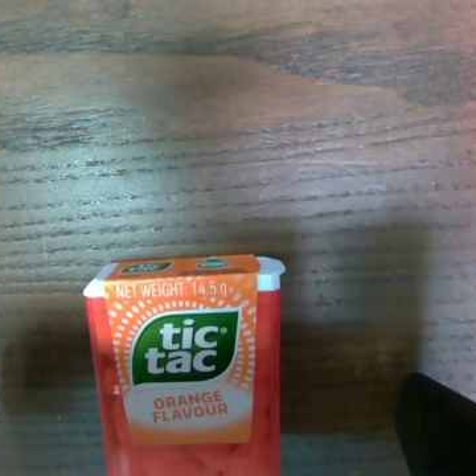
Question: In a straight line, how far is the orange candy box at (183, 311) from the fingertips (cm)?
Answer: 2.6 centimetres.

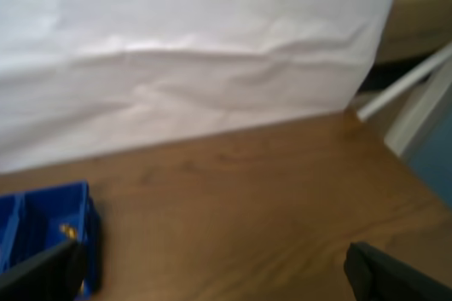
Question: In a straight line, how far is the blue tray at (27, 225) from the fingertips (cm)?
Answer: 43.5 centimetres.

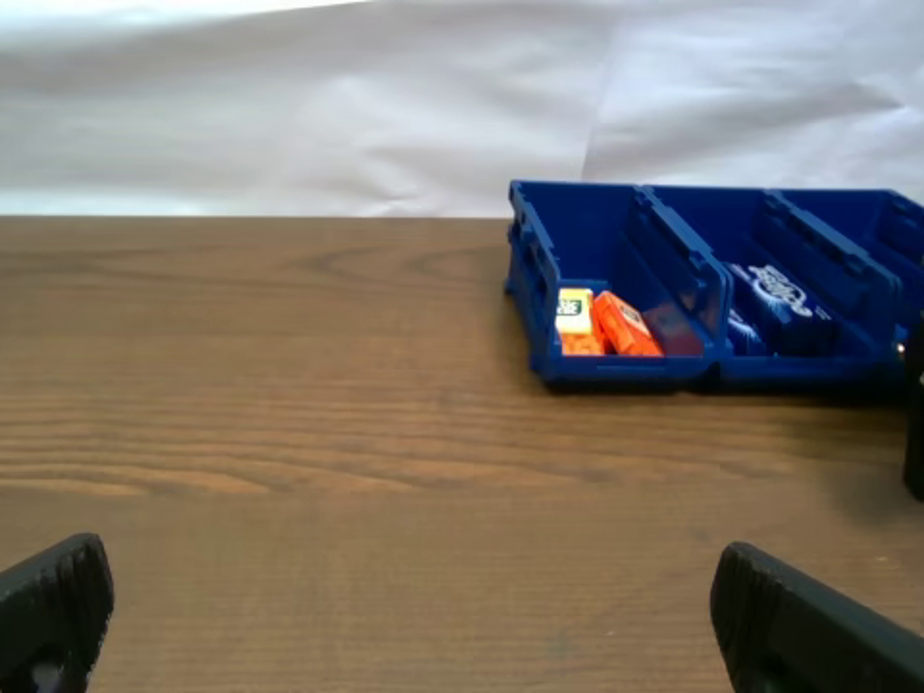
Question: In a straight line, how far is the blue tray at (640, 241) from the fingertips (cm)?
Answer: 40.5 centimetres.

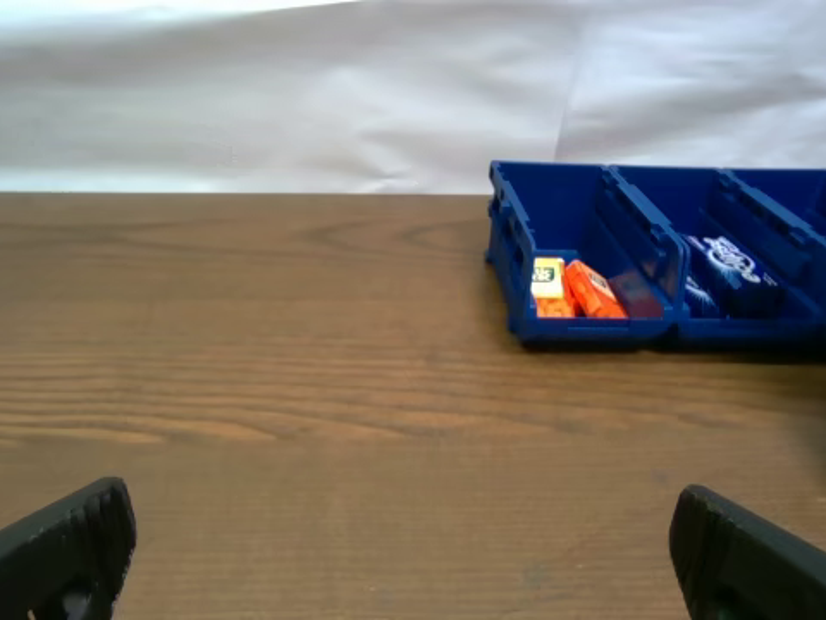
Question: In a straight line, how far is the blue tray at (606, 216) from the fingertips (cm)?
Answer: 40.4 centimetres.

